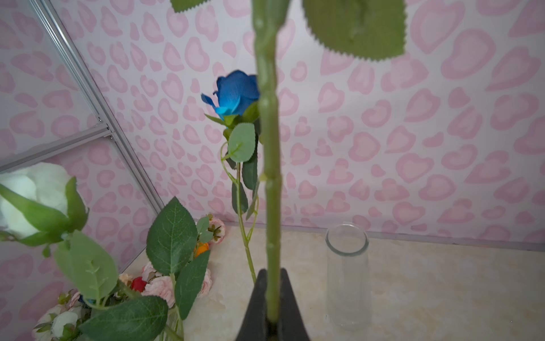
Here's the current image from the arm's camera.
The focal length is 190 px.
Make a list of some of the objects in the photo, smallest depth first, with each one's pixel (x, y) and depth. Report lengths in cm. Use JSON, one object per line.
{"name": "blue rose", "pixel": [236, 91], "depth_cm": 17.9}
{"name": "white rose", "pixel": [58, 323], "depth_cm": 42.2}
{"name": "pink flower", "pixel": [73, 301], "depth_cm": 48.1}
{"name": "pink flower", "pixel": [148, 271], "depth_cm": 50.0}
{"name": "red flower", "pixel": [138, 284], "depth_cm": 51.1}
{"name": "pink flower", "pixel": [220, 233], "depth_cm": 63.4}

